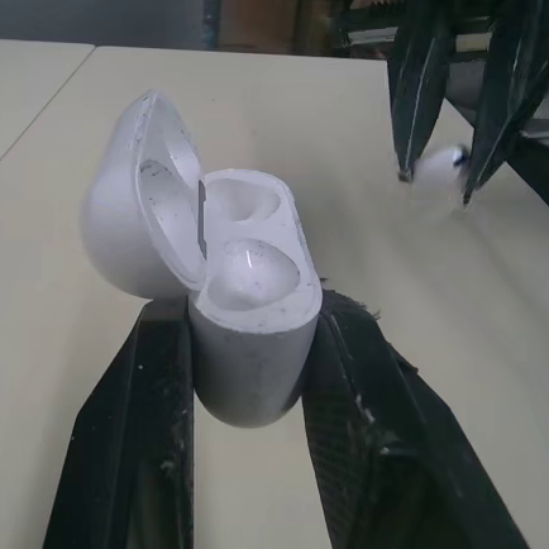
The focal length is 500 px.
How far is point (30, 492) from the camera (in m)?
0.18
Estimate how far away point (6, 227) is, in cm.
30.7
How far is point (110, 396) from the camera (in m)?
0.07
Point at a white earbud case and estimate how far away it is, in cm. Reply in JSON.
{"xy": [247, 299], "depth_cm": 7.7}
